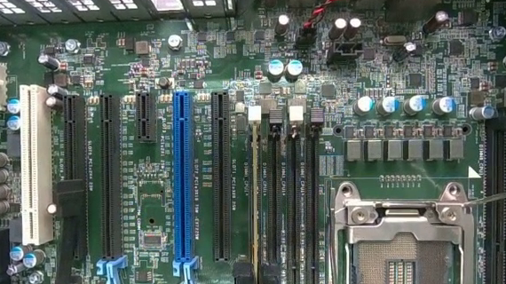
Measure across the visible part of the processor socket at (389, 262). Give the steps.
Real size: about 7.7 cm
Edge pixels: (330, 262), (475, 263)
Size in pixels = sqrt((475 - 330)^2 + (263 - 262)^2) = 145 px
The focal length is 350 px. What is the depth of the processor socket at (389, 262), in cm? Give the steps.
Distance from the camera = focal length * real size / size in pixels = 350 * 7.7 / 145 = 18.6 cm
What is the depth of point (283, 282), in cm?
18.9
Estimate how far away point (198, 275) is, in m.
0.20
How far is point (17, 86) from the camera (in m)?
0.20
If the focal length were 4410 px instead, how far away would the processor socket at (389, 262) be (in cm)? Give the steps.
Distance from the camera = focal length * real size / size in pixels = 4410 * 7.7 / 145 = 234.2 cm
